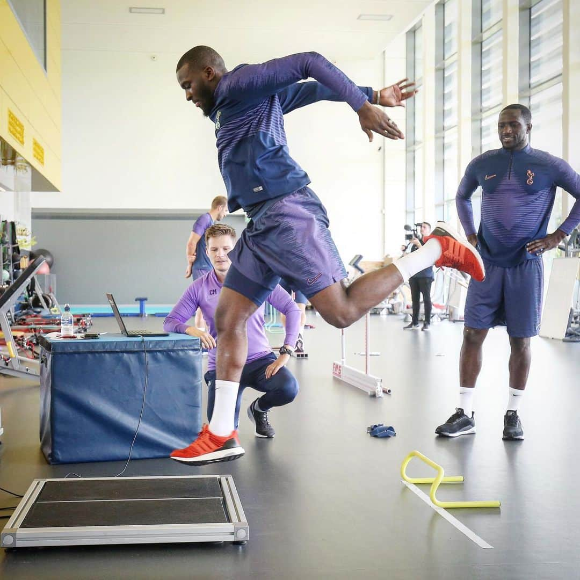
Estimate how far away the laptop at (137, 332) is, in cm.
297.5
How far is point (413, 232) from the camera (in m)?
9.85
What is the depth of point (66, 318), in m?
4.65
